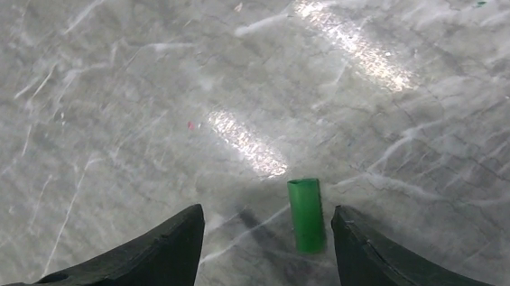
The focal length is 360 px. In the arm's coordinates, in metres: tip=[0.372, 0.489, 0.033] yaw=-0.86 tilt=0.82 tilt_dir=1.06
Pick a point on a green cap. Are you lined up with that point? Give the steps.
Green cap: at (306, 215)
Going straight down, the gripper lands at: (278, 208)
Offset right in the picture: about 0.015 m
Offset up in the picture: about -0.001 m
Picture right, in the arm's axes = (cos(yaw), sin(yaw)) = (cos(-0.86), sin(-0.86)) = (0.652, -0.758)
Picture up, in the arm's axes = (-sin(yaw), cos(yaw)) = (0.758, 0.652)
Move = offset right * picture right + offset up * picture up = 0.015 * (0.652, -0.758) + (-0.001) * (0.758, 0.652) = (0.009, -0.012) m
Target = tip + move = (0.372, 0.489) + (0.009, -0.012) = (0.381, 0.477) m
Distance to move = sqrt(0.009^2 + (-0.012)^2) = 0.015 m
Lined up (within 0.02 m)? 0.015 < 0.02, so yes
